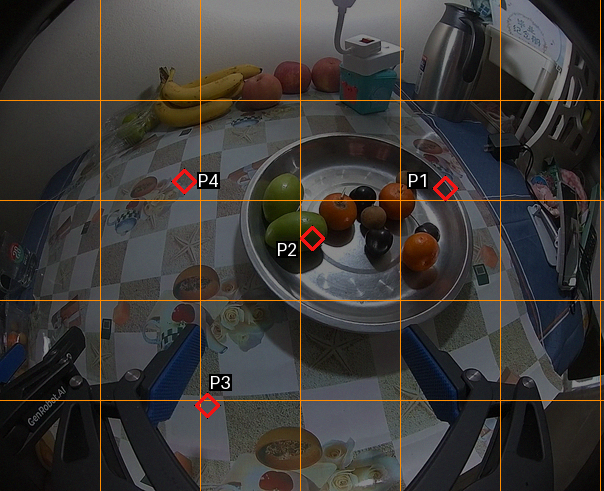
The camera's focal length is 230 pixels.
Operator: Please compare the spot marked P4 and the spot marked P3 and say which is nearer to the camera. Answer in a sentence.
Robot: For the spot marked P4 versus the spot marked P3, closer to the camera is the spot marked P3.
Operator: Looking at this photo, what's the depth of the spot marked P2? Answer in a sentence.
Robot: The spot marked P2 lies at roughly 0.199 m from the camera.
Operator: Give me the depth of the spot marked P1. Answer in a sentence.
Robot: The spot marked P1 is at a depth of 0.217 m.
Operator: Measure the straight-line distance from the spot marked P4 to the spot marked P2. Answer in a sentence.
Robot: The spot marked P4 and the spot marked P2 sit about 0.206 m from each other.
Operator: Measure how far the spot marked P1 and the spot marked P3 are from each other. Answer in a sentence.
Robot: The spot marked P3 lies at a distance from the spot marked P1 of about 0.325 m.
